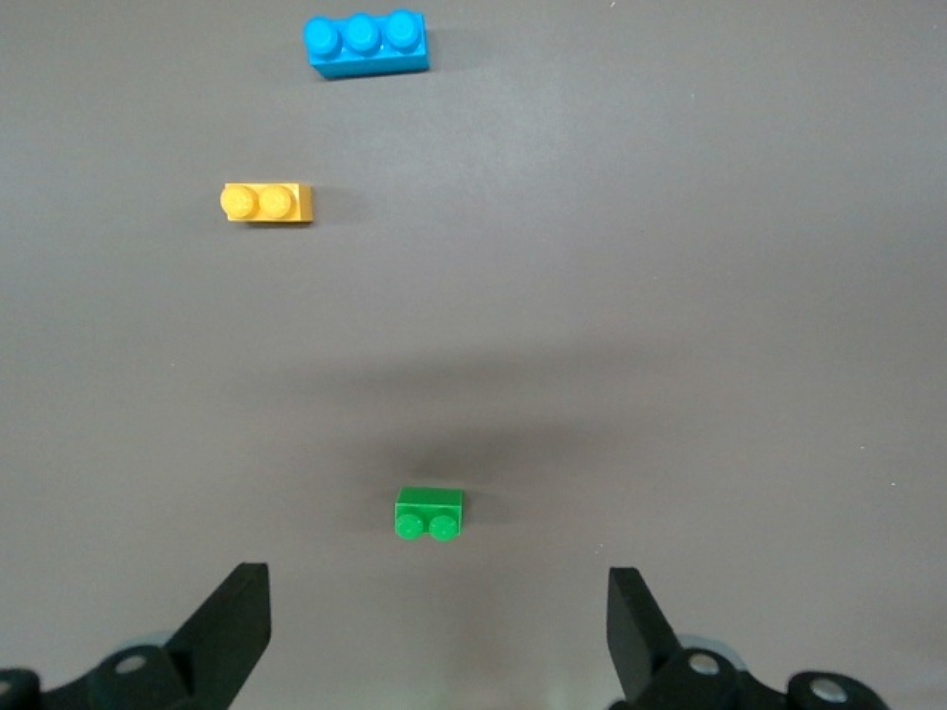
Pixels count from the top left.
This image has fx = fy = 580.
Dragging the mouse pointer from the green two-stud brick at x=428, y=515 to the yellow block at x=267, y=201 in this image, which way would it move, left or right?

left

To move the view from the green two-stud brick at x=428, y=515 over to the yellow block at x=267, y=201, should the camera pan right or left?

left

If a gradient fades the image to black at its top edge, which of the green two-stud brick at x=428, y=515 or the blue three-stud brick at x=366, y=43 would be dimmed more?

the blue three-stud brick

